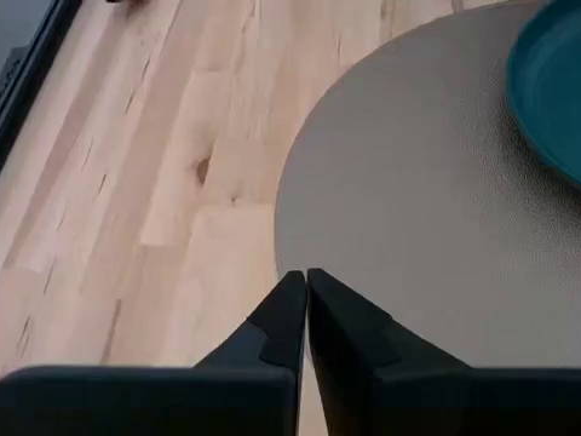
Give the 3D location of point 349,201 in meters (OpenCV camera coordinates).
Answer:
(0.043, -0.012, 0.292)

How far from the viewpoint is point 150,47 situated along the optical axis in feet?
1.341

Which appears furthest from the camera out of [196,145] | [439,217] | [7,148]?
[7,148]

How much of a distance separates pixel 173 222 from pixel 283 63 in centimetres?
17.7

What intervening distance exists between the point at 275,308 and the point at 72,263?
0.988ft

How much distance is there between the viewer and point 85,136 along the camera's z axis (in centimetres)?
37.5

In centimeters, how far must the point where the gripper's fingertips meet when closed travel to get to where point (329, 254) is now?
17.0

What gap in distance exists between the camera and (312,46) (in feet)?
1.190

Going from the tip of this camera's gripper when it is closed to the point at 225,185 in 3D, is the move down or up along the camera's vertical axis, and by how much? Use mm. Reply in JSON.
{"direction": "up", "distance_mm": 46}

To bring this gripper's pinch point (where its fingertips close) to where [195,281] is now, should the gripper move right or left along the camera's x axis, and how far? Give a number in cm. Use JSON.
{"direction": "left", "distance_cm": 7.6}

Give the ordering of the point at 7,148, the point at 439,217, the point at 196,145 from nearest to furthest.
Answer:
1. the point at 439,217
2. the point at 196,145
3. the point at 7,148

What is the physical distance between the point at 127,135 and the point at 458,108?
0.289 metres

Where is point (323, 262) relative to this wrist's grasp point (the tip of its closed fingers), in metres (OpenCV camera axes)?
(0.019, 0.011, 0.167)

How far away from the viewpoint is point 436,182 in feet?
0.933

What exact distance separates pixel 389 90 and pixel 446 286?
0.542 feet

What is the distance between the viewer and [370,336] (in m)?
0.068

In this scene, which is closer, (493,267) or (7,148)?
(493,267)

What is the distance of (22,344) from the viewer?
0.971 feet

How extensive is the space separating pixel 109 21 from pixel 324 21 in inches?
10.10

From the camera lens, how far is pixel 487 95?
30.5cm

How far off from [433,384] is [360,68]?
33.5cm

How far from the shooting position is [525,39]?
0.295m

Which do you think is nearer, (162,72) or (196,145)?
(196,145)

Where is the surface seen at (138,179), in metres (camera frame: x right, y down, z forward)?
(-0.135, -0.034, 0.340)

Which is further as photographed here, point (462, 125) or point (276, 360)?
point (462, 125)

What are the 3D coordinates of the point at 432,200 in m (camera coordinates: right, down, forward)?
(0.099, -0.012, 0.280)

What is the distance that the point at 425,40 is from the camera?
1.113 ft
